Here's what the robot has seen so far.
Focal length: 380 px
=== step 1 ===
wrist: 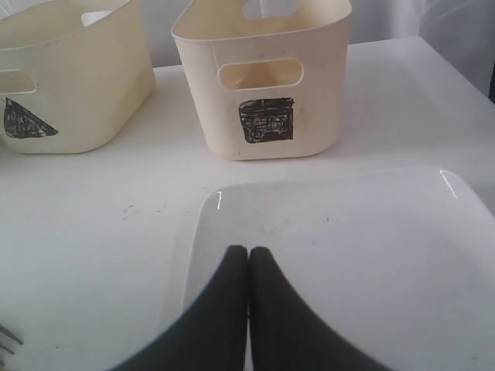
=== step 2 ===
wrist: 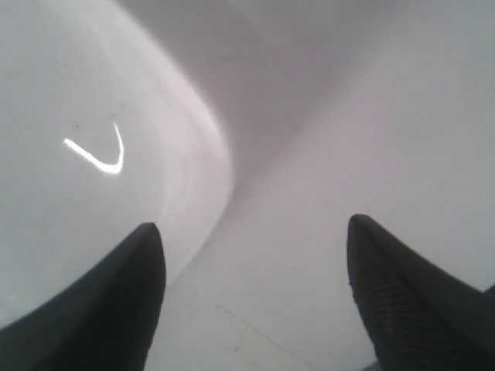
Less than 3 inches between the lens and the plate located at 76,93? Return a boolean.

False

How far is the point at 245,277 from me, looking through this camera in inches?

Approximately 7.4 inches.

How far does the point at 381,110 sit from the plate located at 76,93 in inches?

Around 5.1 inches, point to point.

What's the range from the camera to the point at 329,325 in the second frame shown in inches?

Maybe 7.5 inches.

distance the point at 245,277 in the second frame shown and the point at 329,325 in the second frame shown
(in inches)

The distance is about 1.9 inches.

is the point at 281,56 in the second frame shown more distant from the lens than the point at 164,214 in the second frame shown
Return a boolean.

False

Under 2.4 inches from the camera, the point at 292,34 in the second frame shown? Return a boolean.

False

